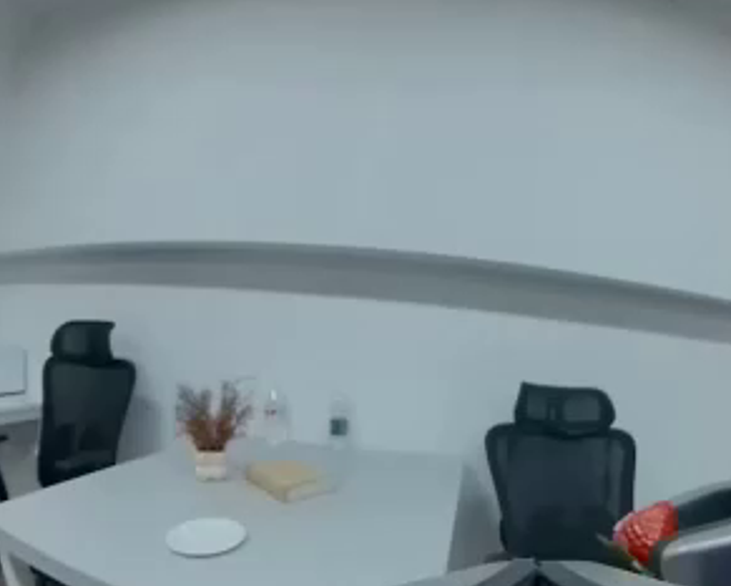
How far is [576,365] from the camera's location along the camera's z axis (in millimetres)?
1228

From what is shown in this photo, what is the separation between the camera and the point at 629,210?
1.137m

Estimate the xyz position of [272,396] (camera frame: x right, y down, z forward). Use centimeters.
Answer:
(-36.7, 37.8, 149.8)

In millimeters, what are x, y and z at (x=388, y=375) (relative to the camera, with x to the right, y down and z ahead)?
(75, 304, 1419)

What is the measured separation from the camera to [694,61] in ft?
3.826

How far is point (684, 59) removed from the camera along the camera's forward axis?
1.179 meters

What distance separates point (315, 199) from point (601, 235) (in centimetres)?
101.5

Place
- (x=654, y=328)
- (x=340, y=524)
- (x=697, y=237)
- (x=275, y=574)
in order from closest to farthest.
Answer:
(x=275, y=574)
(x=340, y=524)
(x=697, y=237)
(x=654, y=328)

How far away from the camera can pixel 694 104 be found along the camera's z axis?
1137 millimetres

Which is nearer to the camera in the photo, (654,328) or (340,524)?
(340,524)

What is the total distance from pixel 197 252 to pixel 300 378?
0.718m

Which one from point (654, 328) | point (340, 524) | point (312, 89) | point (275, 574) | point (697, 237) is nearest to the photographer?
point (275, 574)

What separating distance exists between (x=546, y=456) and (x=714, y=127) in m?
1.506

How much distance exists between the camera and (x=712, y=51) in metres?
1.152

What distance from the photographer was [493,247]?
4.070 ft

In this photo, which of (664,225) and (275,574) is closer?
(275,574)

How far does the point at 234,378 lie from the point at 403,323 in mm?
720

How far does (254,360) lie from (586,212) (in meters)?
1.365

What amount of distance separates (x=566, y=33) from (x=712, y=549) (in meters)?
1.829

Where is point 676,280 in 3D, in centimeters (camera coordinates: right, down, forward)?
(106.3, -9.8, 104.4)

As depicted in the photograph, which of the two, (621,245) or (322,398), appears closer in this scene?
(621,245)

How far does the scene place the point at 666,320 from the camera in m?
1.153

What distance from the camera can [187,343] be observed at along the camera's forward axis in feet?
5.508
